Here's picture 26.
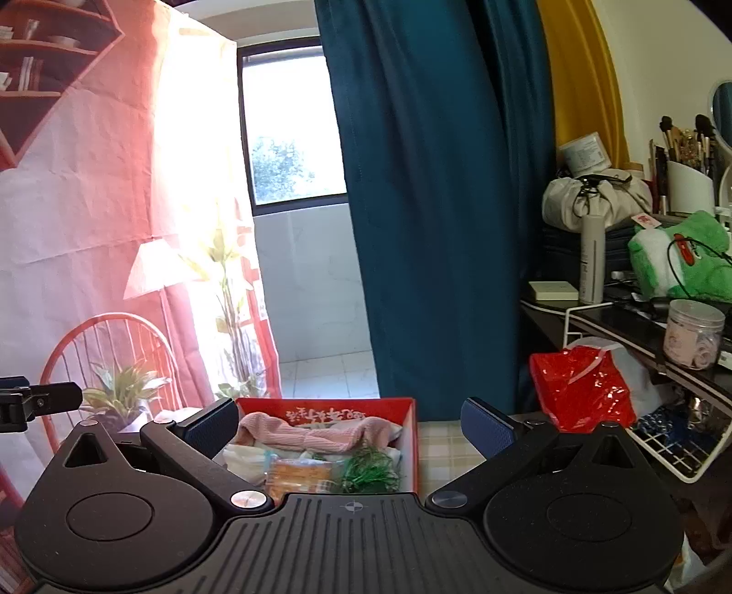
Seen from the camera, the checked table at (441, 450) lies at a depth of 22.2 in.
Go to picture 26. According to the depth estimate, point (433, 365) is 24.7 in from the camera.
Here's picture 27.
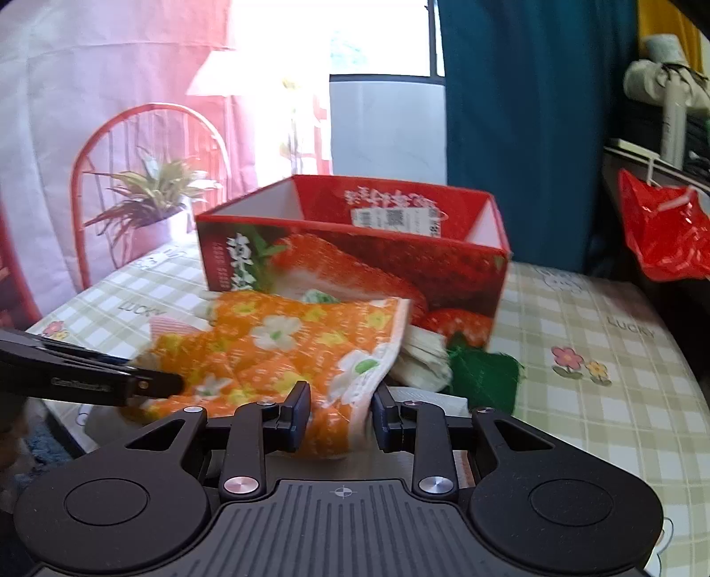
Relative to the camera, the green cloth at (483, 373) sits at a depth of 9.1 in.
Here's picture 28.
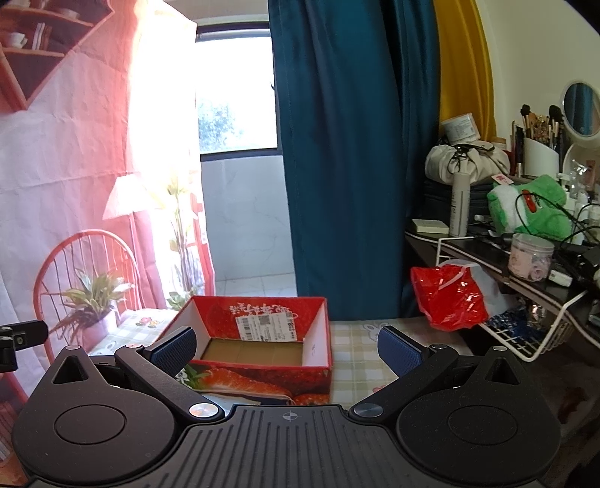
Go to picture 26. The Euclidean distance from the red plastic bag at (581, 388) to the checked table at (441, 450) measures 10.9 in.
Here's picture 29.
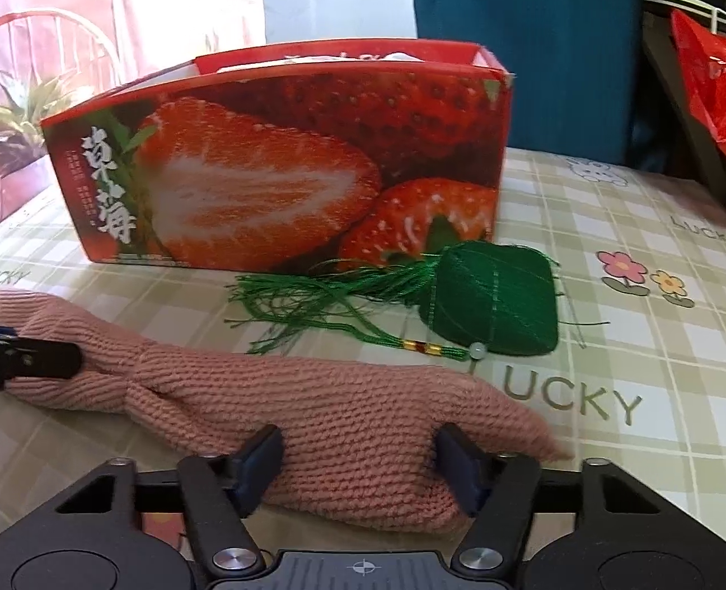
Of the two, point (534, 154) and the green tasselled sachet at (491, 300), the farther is point (534, 154).
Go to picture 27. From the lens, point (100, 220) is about 18.9 in away.
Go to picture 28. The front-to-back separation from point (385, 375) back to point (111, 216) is 7.0 in.
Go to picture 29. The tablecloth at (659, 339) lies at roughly 8.0 in from the camera.
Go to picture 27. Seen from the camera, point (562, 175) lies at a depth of 16.4 in.
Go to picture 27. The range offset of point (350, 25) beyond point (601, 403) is 51.9 in.
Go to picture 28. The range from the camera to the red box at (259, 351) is 23.8 in.
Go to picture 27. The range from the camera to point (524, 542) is 1.5 in.
